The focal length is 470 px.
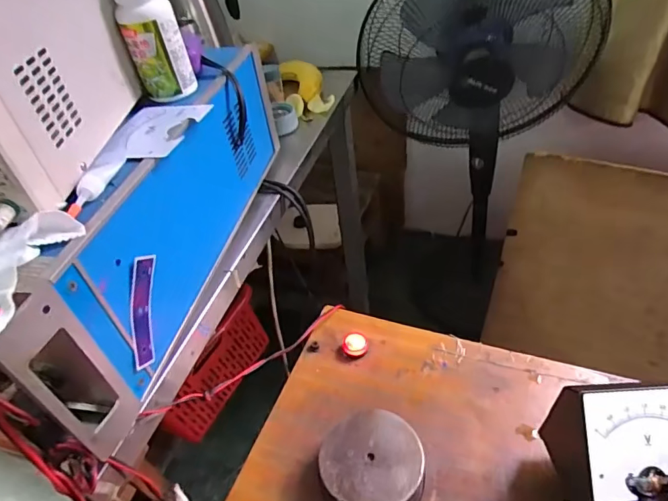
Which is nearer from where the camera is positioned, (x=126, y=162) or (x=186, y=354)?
(x=126, y=162)

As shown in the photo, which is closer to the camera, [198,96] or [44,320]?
[44,320]

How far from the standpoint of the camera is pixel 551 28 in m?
0.795

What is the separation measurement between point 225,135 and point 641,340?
0.951 meters

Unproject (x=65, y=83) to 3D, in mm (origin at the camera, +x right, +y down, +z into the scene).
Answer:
(-201, -125, 354)

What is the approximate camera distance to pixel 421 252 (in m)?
1.641

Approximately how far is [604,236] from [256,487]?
85.8 centimetres

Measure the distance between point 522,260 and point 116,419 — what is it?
3.125 feet

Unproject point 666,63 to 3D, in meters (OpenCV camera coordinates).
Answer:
(0.678, -0.381, 0.950)

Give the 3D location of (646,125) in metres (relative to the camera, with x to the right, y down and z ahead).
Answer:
(0.811, -0.323, 1.208)

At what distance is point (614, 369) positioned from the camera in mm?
1026

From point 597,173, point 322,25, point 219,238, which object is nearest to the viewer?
point 219,238

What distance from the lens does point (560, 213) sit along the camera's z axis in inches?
39.30

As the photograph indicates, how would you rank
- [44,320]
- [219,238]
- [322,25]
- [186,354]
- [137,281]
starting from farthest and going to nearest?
[322,25] > [219,238] > [186,354] > [137,281] > [44,320]

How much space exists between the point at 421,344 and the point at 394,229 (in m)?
1.124

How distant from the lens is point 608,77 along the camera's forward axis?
3.163 feet

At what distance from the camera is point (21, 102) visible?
11.99 inches

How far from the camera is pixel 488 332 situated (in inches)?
46.53

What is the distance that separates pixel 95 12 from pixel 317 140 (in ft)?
1.182

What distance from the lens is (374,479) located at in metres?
0.405

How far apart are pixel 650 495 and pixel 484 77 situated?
0.695 m

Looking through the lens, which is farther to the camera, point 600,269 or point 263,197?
point 600,269

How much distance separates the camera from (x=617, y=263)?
3.172ft
